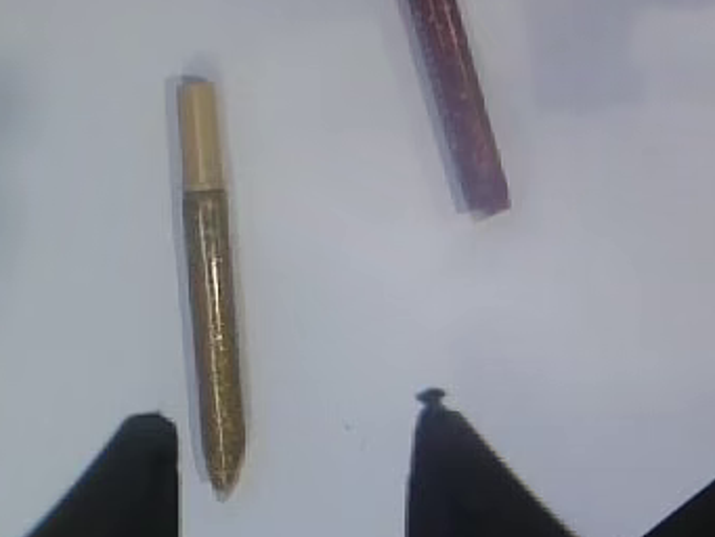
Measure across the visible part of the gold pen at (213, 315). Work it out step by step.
True span ≈ 12.8 cm
Endpoints: (195, 79), (227, 494)
Apparent span = √((227 − 195)² + (494 − 79)²) = 416 px
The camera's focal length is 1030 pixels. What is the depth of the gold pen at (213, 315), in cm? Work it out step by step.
Depth = focal length × true span ÷ apparent span = 1030 × 12.8 ÷ 416 = 31.7 cm
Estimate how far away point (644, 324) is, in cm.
34.7
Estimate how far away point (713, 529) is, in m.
0.572
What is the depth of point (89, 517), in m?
0.093
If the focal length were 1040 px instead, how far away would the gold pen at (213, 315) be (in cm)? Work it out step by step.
Depth = focal length × true span ÷ apparent span = 1040 × 12.8 ÷ 416 = 32.0 cm
